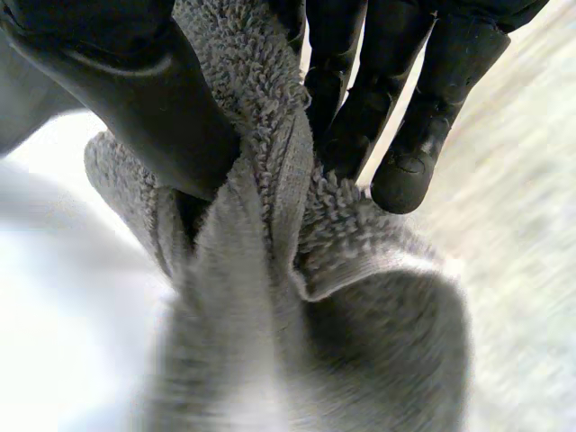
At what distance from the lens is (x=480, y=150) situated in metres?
0.574

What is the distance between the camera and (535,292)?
510 millimetres

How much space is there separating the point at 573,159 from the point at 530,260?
0.162m

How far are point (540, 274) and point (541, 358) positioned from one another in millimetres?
117

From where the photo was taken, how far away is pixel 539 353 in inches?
19.50

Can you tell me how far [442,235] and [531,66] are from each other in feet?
1.006

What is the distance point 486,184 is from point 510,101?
5.58 inches

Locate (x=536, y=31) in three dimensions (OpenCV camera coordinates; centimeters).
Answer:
(40.9, -29.4, 57.0)

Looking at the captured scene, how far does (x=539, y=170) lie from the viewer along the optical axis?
0.534 meters

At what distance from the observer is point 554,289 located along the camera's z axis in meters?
0.501

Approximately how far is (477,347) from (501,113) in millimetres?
372

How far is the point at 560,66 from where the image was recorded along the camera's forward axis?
1.794ft

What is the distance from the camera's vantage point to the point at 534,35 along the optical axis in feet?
1.870

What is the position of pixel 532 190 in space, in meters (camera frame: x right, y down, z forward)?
(0.376, -0.034, 0.533)

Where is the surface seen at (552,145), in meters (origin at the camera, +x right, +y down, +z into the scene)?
(0.406, -0.103, 0.533)

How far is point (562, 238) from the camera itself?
507mm

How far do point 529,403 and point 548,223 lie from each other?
256 millimetres

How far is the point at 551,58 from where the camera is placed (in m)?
0.554
